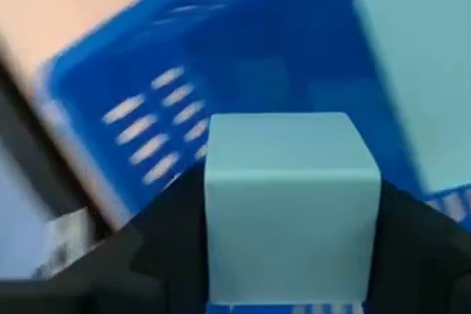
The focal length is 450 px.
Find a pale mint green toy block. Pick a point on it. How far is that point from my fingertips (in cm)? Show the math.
Where the fingertips would meet: pixel (282, 178), depth ~ 10.9 cm
Pale mint green toy block: pixel (291, 175), depth ~ 7.8 cm
Forward = object depth - fingertip depth = 7.8 - 10.9 = -3.1 cm
Right of the fingertips ~ -0.1 cm
Down from the fingertips ~ -0.6 cm
Distance = sqrt(forward**2 + right**2 + down**2) = sqrt((-3.1)**2 + (-0.1)**2 + (-0.6)**2) = 3.2 cm
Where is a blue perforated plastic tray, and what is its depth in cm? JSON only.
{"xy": [238, 41], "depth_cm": 17.1}
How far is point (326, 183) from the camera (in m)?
0.08
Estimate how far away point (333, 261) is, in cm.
8.3
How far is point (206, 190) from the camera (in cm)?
8.0
